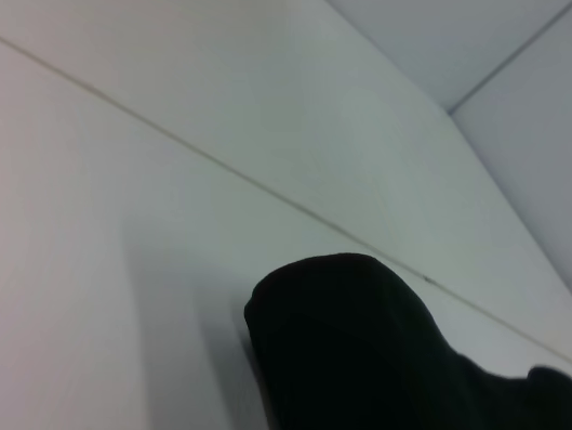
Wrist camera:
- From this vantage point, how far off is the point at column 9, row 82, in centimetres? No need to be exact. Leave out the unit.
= 26
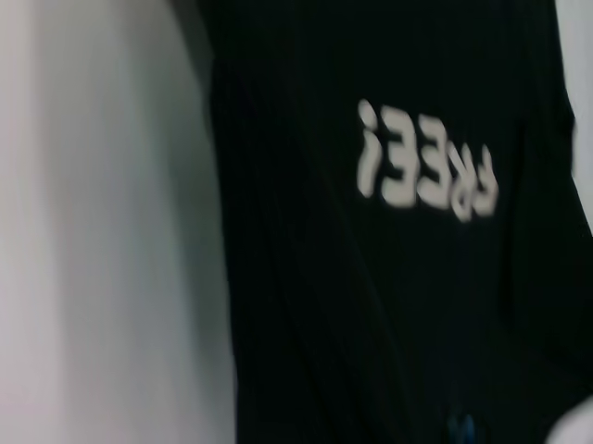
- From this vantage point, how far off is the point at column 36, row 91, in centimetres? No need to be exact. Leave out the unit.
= 17
